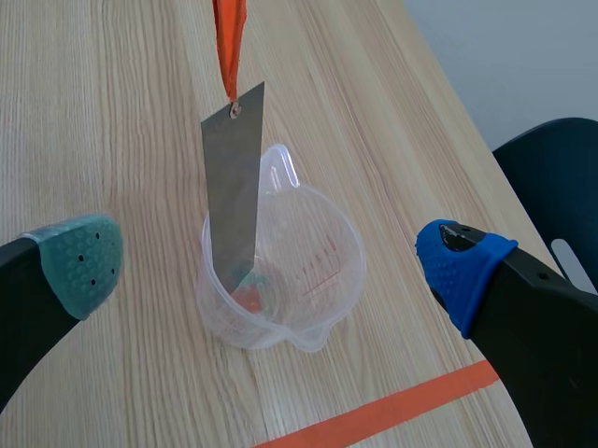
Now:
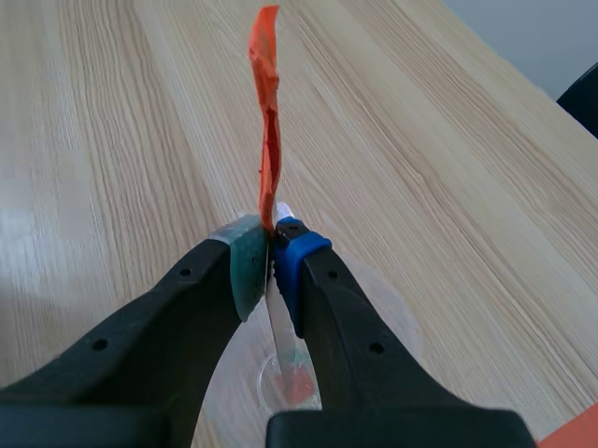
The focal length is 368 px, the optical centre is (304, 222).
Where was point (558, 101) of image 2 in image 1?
[493, 152]
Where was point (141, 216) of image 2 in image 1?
[137, 129]
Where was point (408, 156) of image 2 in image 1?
[372, 153]
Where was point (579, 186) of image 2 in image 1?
[491, 216]
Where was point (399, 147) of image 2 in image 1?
[367, 145]
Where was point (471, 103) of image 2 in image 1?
[429, 129]
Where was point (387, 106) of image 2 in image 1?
[364, 110]
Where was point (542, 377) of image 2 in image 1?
[432, 342]
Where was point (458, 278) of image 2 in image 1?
[389, 256]
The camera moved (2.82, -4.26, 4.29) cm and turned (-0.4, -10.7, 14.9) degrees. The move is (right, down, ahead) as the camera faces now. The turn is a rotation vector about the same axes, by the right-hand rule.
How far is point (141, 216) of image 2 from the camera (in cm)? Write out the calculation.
Same point in image 1: (137, 129)
Lens distortion: small
Corrected for the turn = (137, 129) rotated by (0.4, 10.7, -14.9) degrees = (196, 167)
Shift in x = 196 - 141 = 55 px
Pixels from centre = 196 - 304 = -108 px
Depth = (focal length * move right - pixels from centre * move ahead) / shift = (368 * 2.82 - (-108) * 4.29) / 55 = (1037.76 - (-463.32)) / 55 = 1501.08 / 55 = 27.3 cm
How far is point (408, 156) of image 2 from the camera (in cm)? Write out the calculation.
Same point in image 1: (372, 153)
Lens distortion: small
Corrected for the turn = (372, 153) rotated by (0.4, 10.7, -14.9) degrees = (424, 122)
Shift in y = 122 - 156 = -34 px
Pixels from centre = 122 - 222 = -100 px
Depth = (focal length * move down - pixels from centre * move ahead) / shift = (368 * (-4.26) - (-100) * 4.29) / (-34) = (-1567.68 - (-429)) / (-34) = -1138.68 / (-34) = 33.5 cm
